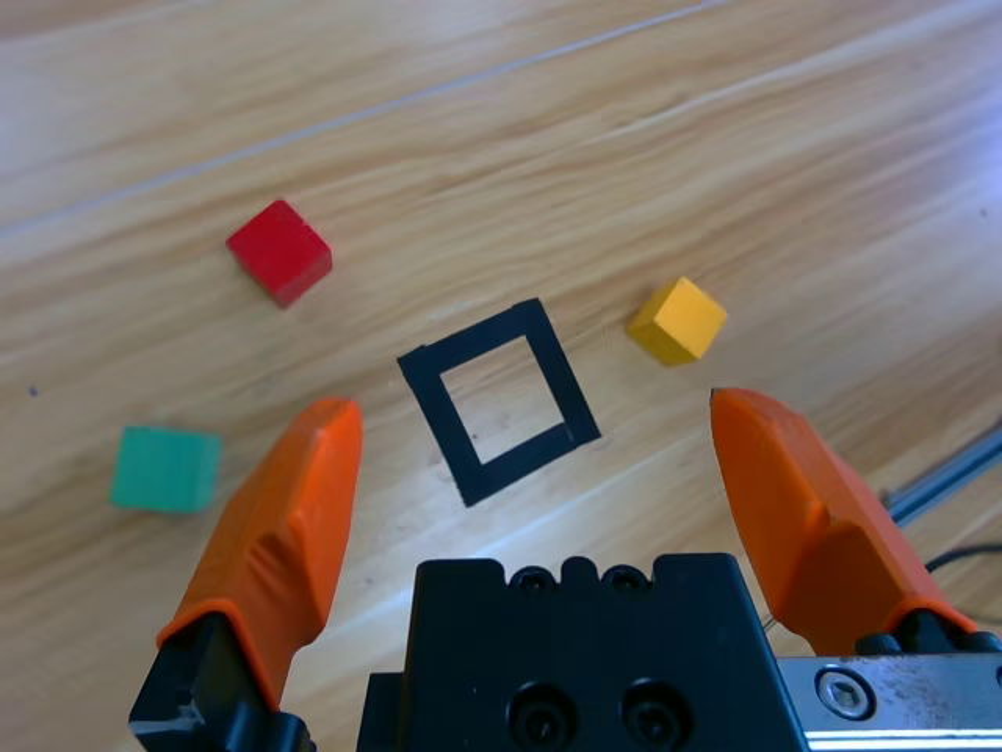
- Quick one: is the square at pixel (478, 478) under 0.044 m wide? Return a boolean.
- false
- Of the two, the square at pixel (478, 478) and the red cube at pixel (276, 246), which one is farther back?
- the square
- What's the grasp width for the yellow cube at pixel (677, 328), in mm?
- approx. 47 mm
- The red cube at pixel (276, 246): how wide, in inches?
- approx. 1.6 in
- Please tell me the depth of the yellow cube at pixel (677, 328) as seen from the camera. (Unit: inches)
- approx. 15.3 in
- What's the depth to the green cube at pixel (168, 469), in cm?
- approx. 31.1 cm
